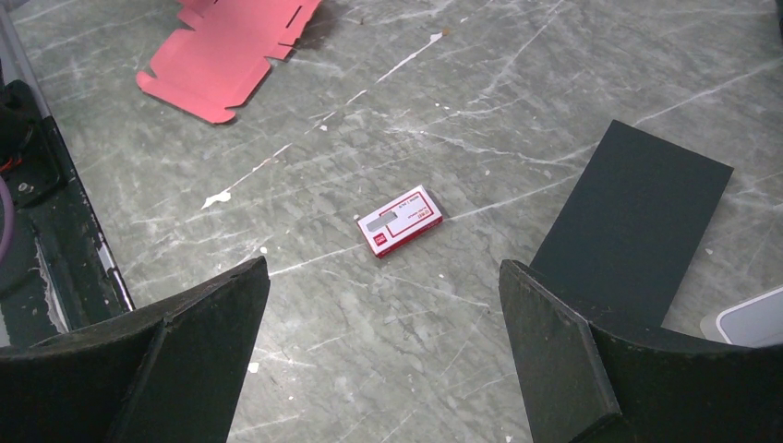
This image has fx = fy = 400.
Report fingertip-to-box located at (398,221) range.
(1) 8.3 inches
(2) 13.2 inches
1
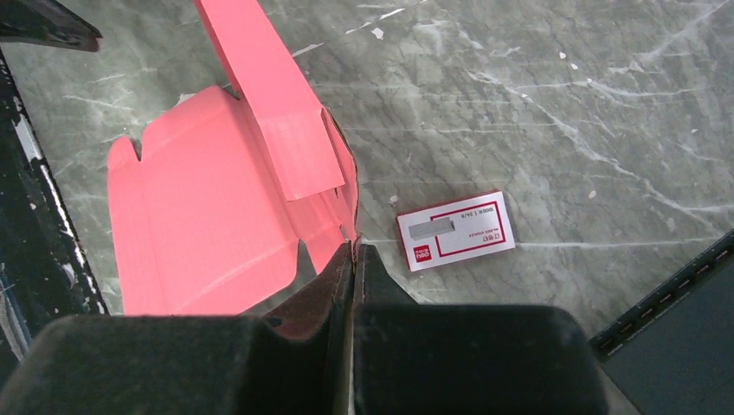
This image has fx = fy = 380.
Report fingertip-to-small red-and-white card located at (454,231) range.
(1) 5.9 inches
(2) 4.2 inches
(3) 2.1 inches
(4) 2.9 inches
2
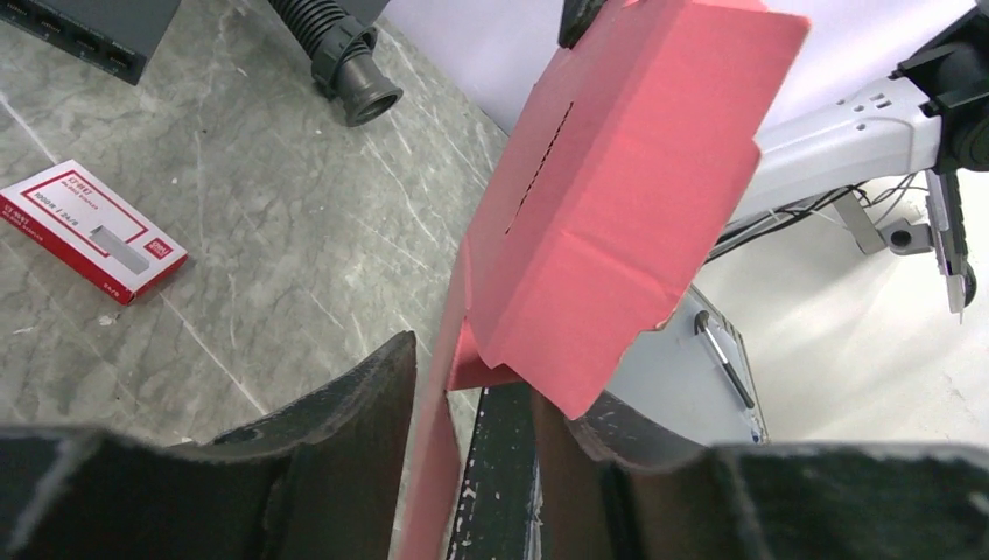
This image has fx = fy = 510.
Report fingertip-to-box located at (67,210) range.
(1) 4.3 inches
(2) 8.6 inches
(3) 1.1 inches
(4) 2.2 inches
2
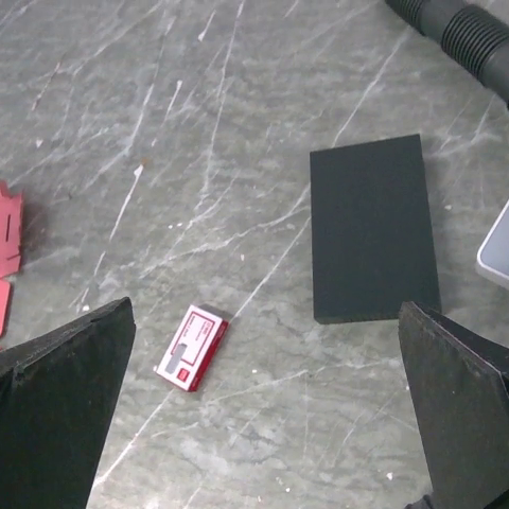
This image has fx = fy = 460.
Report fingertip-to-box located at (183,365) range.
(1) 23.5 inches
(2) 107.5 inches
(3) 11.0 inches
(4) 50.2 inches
3
